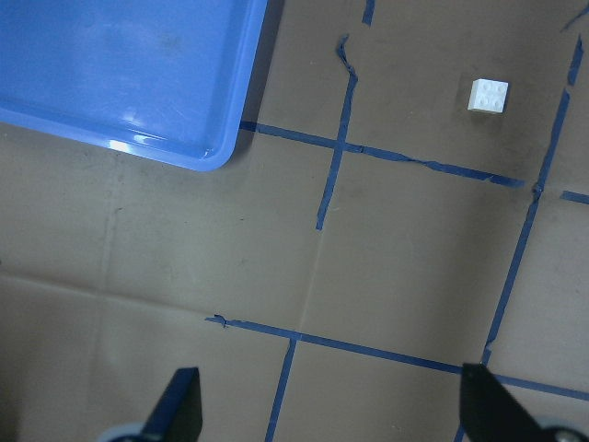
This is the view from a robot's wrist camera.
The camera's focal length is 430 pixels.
Which way to the tray at <144, 78> from the tool tip, left or right?
[1] left [2] right
1
What is the projected distance from the fingertips to the tray at <144, 78> along the approach direction?
[1] 66.8 centimeters [2] 34.4 centimeters
2
End effector frame, image vertical: up or down toward the tray at <144, 78>?
[1] down [2] up
2
